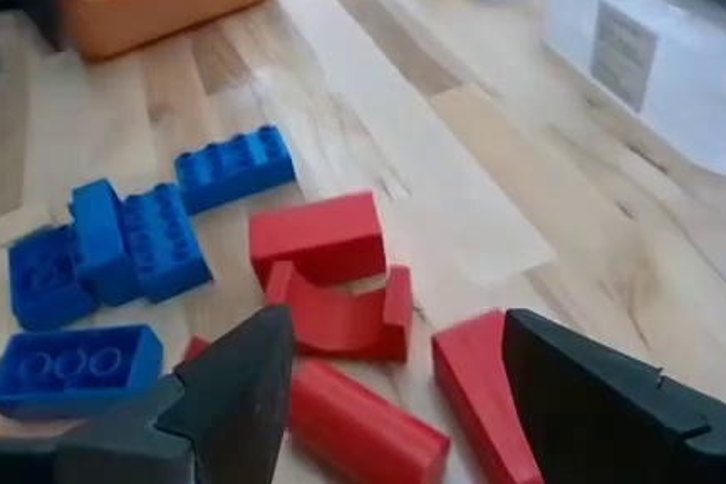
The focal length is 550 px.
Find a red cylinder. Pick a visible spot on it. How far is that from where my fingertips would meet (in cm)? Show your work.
Where the fingertips would meet: at (410, 332), depth ≈ 10.9 cm
Red cylinder: at (388, 451), depth ≈ 18.2 cm
Forward = object depth − fingertip depth = 18.2 − 10.9 = 7.3 cm
Right of the fingertips ≈ 0.0 cm
Down from the fingertips ≈ 5.2 cm
Total distance = √(forward² + right² + down²) = √(7.3² + 0.0² + 5.2²) = 9.0 cm
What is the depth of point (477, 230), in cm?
27.6
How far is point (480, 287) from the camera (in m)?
0.253
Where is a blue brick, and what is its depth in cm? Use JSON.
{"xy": [67, 372], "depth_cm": 23.0}
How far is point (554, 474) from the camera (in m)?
0.087
